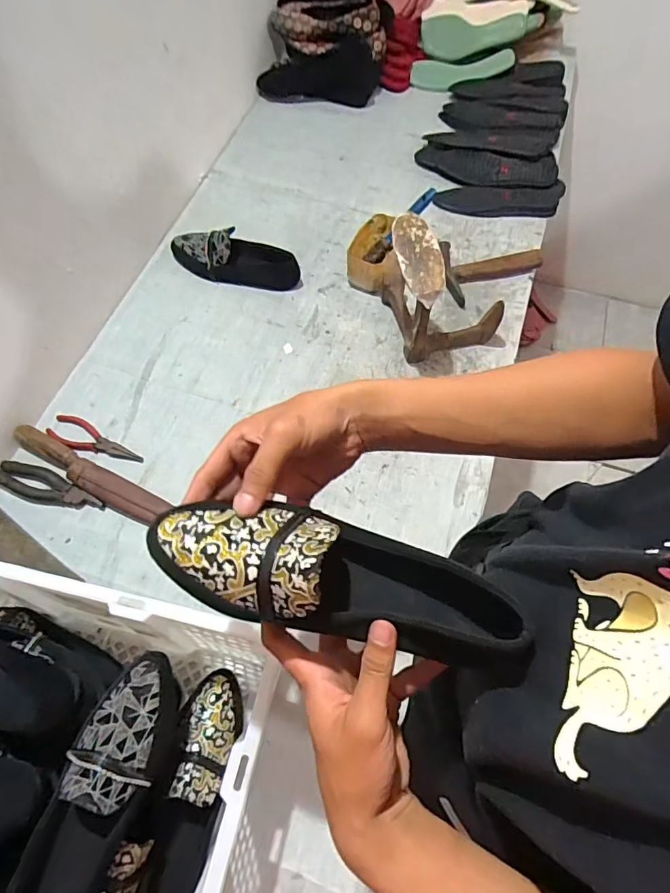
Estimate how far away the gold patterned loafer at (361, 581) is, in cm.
31.3
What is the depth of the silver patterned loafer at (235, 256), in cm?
86.3
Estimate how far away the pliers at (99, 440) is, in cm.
72.5
